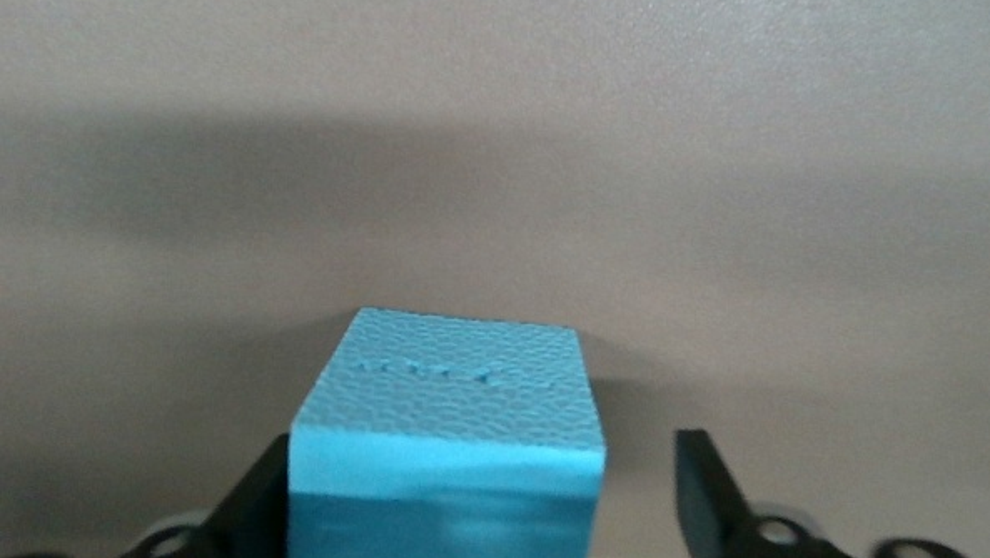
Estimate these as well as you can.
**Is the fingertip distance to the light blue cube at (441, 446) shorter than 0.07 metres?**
Yes

